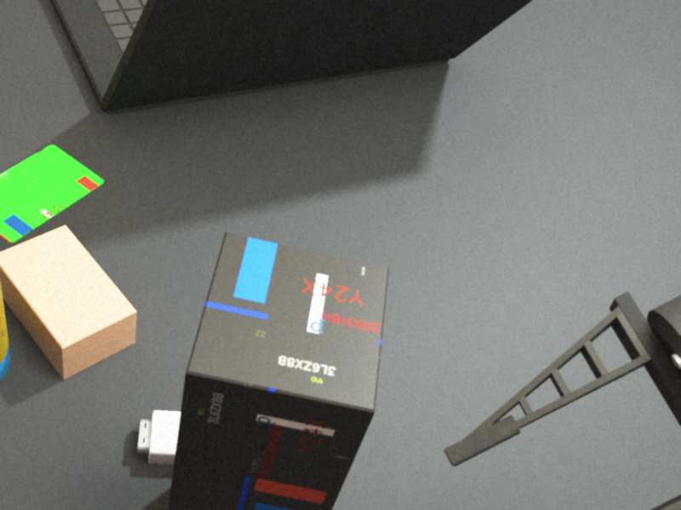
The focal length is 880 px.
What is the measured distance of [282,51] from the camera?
662 millimetres

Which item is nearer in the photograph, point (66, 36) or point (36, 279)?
point (36, 279)

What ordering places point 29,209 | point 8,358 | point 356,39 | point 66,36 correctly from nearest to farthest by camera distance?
point 8,358 → point 29,209 → point 356,39 → point 66,36

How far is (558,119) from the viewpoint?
31.77 inches

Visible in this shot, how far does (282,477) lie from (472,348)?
0.281 metres

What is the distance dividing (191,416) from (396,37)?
45.9 cm

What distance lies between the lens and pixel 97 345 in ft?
1.738

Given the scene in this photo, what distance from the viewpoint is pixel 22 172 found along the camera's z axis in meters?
0.632

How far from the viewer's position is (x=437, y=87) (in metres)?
0.801

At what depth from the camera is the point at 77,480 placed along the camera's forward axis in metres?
0.492

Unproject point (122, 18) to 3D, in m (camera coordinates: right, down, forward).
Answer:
(-0.186, -0.202, 0.754)

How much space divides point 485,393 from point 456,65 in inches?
14.30

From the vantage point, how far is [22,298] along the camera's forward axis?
526 millimetres

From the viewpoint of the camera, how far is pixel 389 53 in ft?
2.461

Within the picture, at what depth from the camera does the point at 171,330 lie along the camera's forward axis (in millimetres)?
571

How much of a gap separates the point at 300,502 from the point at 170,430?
6.35 inches

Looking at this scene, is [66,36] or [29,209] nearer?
[29,209]

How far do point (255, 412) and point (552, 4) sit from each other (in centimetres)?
74.5

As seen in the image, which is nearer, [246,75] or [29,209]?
[29,209]

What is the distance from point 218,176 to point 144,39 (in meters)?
0.138

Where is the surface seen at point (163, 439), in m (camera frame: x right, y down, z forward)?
(-0.101, 0.106, 0.504)

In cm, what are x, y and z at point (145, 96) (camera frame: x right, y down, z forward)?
(-14.9, -12.1, 67.6)

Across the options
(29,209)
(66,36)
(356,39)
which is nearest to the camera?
(29,209)
